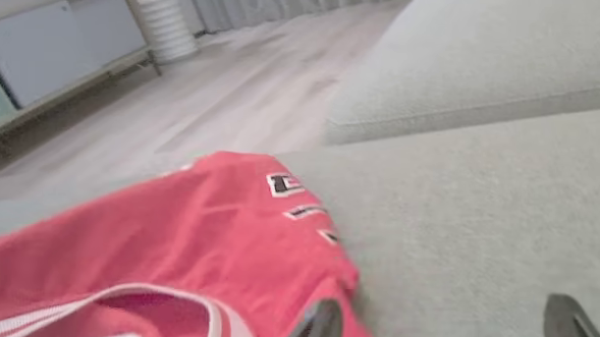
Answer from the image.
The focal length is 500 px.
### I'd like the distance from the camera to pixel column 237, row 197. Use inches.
About 11 inches from the camera.

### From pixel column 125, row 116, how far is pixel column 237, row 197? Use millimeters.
Roughly 2390 millimeters in a straight line.

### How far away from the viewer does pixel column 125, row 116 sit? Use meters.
It's 2.55 meters away.

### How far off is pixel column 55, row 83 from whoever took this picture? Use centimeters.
Estimated at 260 centimeters.

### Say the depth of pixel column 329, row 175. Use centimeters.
Depth: 35 centimeters.

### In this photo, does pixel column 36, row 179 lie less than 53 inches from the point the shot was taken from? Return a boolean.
False

